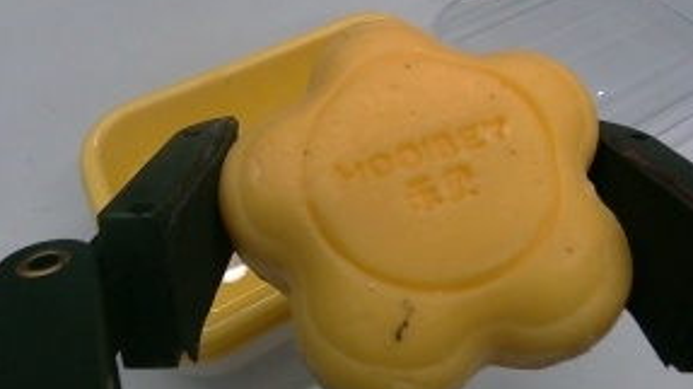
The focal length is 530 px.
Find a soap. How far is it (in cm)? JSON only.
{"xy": [416, 213], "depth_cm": 6.8}
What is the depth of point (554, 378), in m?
0.164
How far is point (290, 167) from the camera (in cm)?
7.1
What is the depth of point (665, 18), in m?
0.261
